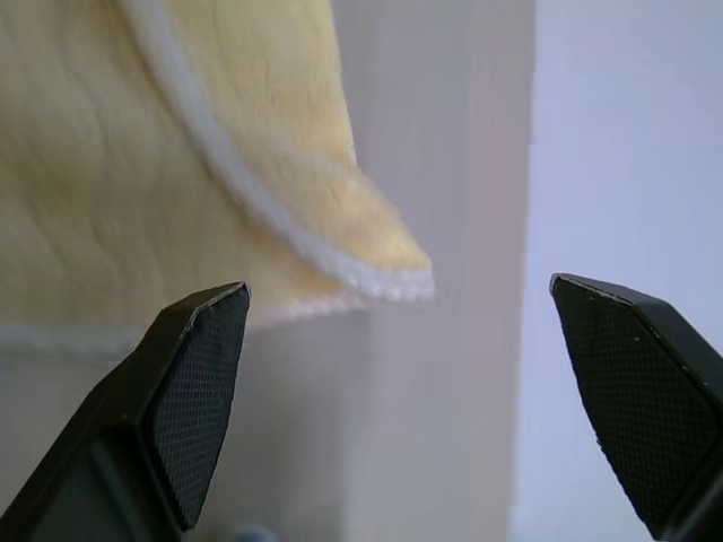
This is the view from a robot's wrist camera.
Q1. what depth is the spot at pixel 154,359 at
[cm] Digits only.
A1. 7

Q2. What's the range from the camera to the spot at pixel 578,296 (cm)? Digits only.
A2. 9

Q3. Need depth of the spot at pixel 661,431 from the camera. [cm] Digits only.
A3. 7

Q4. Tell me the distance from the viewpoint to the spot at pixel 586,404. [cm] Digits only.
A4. 9

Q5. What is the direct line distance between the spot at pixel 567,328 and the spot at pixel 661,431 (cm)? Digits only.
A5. 3

